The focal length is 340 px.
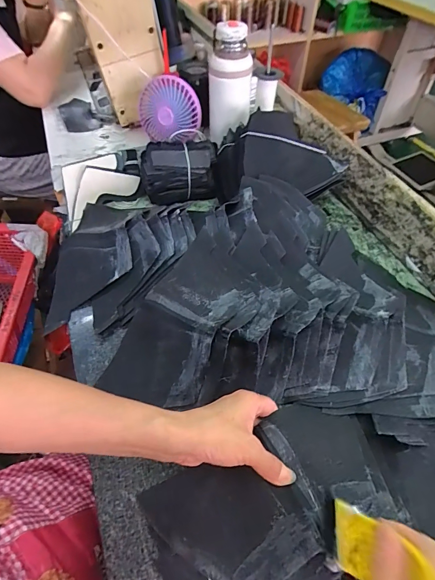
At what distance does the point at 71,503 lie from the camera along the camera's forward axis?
0.434 m

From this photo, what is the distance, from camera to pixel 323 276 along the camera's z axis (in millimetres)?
459

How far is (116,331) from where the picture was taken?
451 millimetres

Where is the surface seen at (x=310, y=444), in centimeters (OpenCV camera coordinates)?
(9.3, 15.4, 33.8)

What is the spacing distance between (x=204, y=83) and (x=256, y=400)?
2.070 ft

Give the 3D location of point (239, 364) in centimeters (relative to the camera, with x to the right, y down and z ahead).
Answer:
(2.5, 8.5, 38.2)

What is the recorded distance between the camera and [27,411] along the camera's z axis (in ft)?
0.856

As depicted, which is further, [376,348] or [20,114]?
[20,114]

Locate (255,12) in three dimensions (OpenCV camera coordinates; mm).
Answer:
(150, -1106, 1383)

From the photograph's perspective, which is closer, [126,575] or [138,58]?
[126,575]

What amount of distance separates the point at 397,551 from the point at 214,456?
0.137 metres

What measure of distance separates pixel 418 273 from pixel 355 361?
0.238 meters

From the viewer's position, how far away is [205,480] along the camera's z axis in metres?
0.331

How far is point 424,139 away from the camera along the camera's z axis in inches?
74.52

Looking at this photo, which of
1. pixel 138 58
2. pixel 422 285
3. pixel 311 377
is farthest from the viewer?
pixel 138 58

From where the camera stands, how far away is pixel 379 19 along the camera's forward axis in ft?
4.849

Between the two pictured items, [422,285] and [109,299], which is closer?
[109,299]

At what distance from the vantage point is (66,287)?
0.482m

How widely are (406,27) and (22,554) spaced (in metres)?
1.992

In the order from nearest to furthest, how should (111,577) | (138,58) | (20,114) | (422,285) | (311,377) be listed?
(111,577)
(311,377)
(422,285)
(138,58)
(20,114)

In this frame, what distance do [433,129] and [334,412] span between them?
6.575ft

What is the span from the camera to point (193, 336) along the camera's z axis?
38.4 centimetres

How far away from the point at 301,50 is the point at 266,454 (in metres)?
1.716
